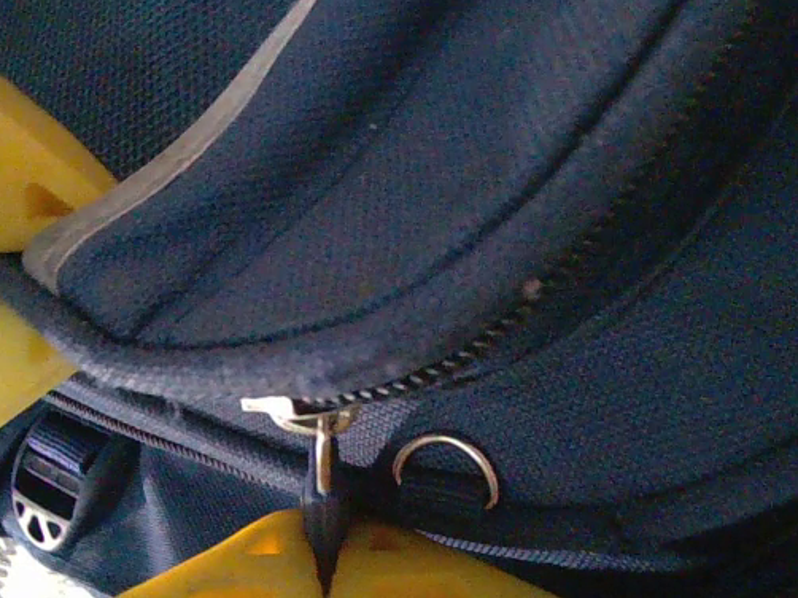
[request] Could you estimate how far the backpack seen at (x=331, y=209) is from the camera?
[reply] 6.6 cm
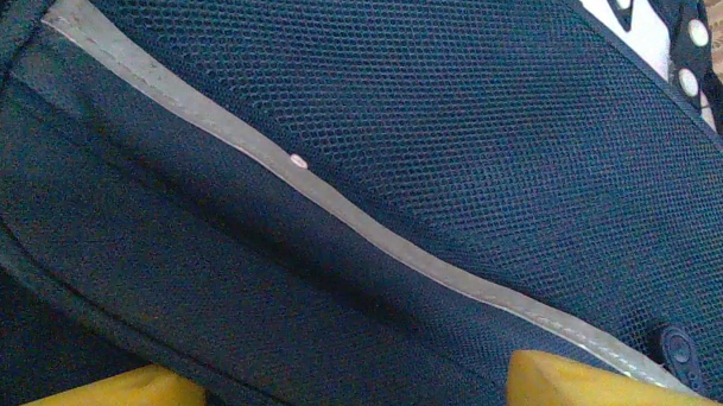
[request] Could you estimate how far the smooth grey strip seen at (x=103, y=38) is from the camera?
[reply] 8.8 cm
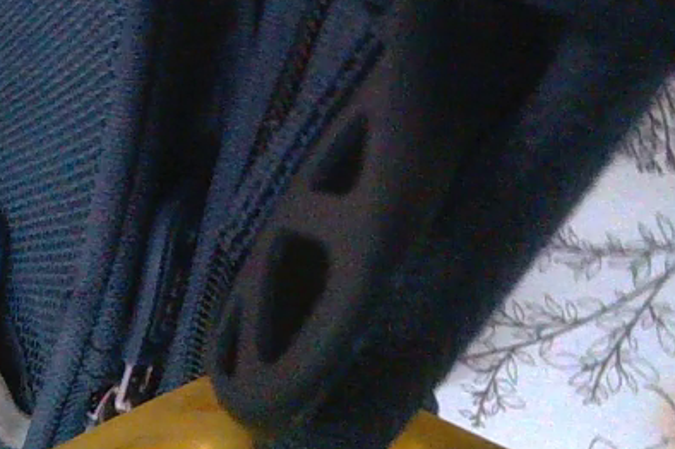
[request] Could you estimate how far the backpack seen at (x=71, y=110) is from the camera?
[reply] 13.0 cm
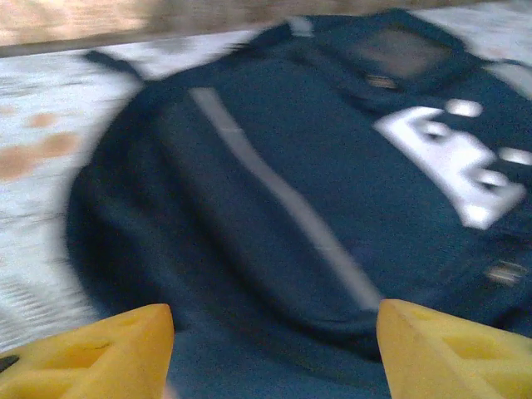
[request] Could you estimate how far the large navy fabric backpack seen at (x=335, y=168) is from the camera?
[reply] 25.2 cm
